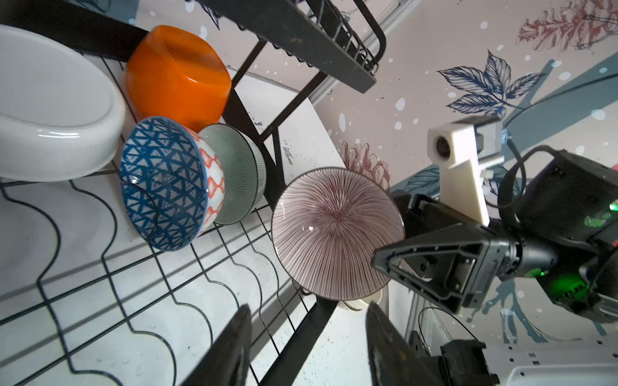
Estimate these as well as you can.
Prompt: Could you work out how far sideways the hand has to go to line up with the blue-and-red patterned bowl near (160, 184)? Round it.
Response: 16 cm left

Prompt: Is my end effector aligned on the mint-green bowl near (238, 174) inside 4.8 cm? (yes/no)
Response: No

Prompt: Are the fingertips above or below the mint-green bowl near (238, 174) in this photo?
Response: Below

